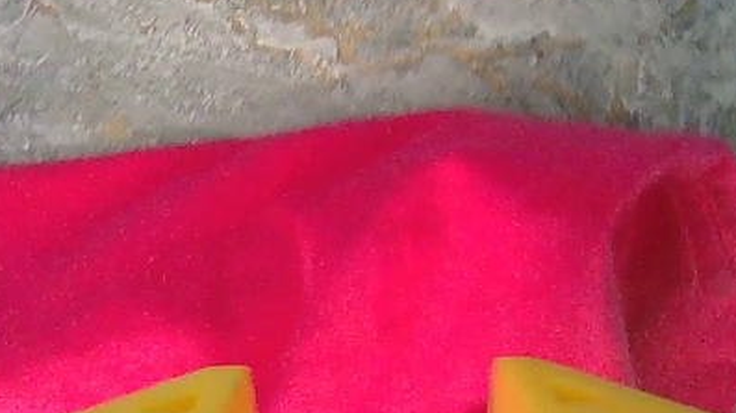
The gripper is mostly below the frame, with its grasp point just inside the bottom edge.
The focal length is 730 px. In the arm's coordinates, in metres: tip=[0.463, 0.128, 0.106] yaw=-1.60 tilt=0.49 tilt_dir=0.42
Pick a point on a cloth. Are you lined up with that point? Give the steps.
Cloth: at (369, 260)
Going straight down, the gripper lands at: (420, 317)
Error right in the picture ≈ -0.009 m
Error up in the picture ≈ 0.010 m
Picture right, in the arm's axes = (cos(yaw), sin(yaw)) = (cos(-1.60), sin(-1.60)) = (-0.029, -1.000)
Picture up, in the arm's axes = (-sin(yaw), cos(yaw)) = (1.000, -0.029)
Move = error right × picture right + error up × picture up = -0.009 × (-0.029, -1.000) + 0.010 × (1.000, -0.029) = (0.010, 0.009) m
Target = tip + move = (0.463, 0.128) + (0.010, 0.009) = (0.473, 0.137) m
Distance to move = √(0.010² + 0.009²) = 0.013 m
Lined up (within 0.02 m)? 0.013 < 0.02, so yes
